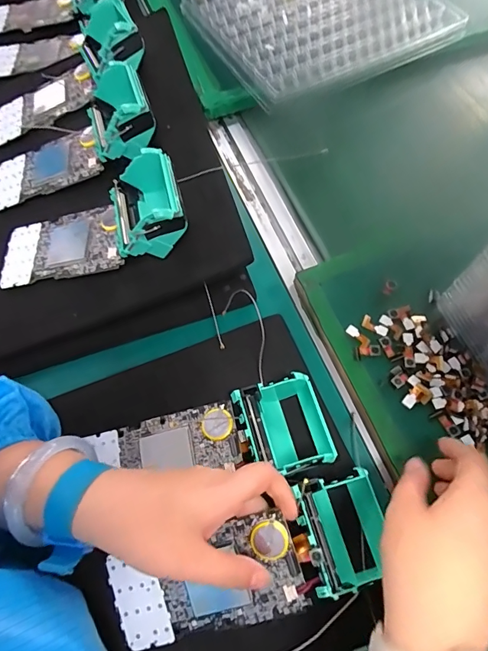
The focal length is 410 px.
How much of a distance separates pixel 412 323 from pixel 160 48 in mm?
376

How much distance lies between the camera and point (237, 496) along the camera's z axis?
246 mm

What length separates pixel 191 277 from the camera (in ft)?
1.098

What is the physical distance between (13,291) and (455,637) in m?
0.403

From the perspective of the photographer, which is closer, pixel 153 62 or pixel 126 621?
pixel 126 621

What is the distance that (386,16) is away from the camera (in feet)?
1.776

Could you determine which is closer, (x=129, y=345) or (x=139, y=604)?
(x=139, y=604)

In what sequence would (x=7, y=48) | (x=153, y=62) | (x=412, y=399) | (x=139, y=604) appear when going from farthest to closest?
1. (x=7, y=48)
2. (x=153, y=62)
3. (x=412, y=399)
4. (x=139, y=604)

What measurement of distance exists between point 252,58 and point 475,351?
40.8 cm

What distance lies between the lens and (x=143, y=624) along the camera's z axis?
0.276 meters

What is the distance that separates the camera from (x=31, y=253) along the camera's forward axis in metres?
0.382

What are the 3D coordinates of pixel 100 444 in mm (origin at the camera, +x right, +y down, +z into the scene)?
(-118, 98, 330)

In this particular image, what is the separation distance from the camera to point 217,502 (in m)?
0.242

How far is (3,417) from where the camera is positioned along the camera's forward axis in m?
0.286

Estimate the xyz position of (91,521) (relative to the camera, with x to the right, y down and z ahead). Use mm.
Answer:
(-88, 113, 232)

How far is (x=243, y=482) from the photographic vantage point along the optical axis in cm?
25.3

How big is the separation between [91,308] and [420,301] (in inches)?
11.37

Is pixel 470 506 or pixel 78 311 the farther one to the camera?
pixel 78 311

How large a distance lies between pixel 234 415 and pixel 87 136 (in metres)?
0.311

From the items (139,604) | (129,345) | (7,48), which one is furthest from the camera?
(7,48)

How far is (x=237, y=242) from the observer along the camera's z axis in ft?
1.095

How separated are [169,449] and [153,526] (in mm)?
88

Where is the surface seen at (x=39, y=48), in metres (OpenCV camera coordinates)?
(-0.275, -0.370, 0.550)
